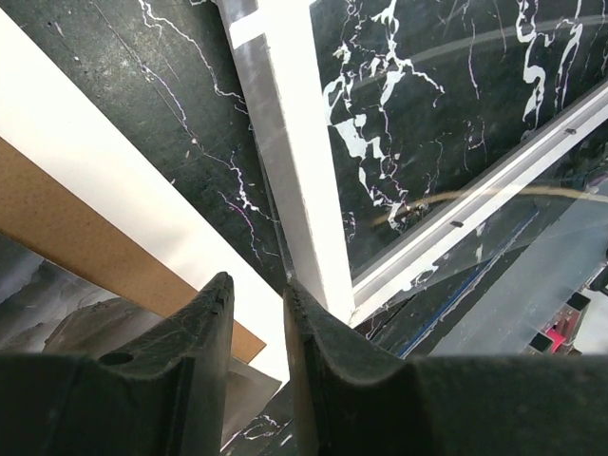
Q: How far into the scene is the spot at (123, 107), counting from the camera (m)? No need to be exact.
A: 0.13 m
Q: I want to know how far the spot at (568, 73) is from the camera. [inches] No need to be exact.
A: 13 in
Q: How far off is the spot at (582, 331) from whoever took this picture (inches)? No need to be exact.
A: 79 in
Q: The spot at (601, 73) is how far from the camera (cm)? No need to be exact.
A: 37 cm
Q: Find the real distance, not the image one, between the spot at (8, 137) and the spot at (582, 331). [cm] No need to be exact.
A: 238 cm
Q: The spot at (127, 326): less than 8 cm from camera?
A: nope
